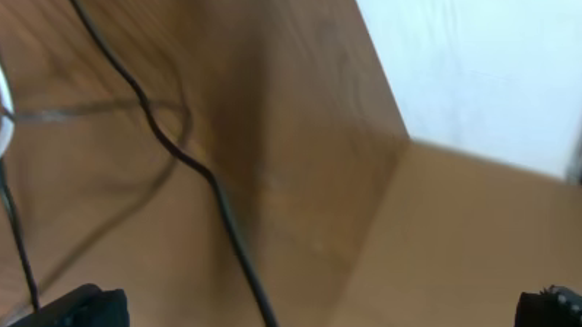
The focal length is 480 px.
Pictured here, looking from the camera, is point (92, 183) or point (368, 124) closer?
point (92, 183)

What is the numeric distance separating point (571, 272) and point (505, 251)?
0.411 feet

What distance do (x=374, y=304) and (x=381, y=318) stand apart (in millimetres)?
34

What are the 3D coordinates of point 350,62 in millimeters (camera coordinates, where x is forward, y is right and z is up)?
(762, 98, 165)

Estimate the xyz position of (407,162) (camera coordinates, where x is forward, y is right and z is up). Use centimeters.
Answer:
(111.4, 27.9, 0.2)

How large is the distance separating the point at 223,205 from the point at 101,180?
0.187 meters

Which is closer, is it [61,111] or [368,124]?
[61,111]

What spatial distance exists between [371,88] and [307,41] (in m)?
0.254

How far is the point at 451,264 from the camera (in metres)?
0.991

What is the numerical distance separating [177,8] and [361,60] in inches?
16.29

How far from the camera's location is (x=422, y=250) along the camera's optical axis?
102.7 cm

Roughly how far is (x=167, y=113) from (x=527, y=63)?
0.514 metres

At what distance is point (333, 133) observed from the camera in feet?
2.592

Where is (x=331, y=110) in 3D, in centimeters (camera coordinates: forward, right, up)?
(76.1, 6.7, 8.6)

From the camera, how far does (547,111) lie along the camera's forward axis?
0.758 meters

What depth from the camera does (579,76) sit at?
2.092ft

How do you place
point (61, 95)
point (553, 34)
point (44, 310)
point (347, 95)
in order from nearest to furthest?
point (44, 310), point (61, 95), point (553, 34), point (347, 95)

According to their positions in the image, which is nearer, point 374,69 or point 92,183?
point 92,183

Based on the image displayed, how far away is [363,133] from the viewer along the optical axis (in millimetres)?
897

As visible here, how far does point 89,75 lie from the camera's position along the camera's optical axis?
393 mm

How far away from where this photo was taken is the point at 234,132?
57.4cm

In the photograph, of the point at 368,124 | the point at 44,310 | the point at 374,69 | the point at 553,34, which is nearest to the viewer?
the point at 44,310

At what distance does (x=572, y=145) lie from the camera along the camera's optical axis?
32.42 inches
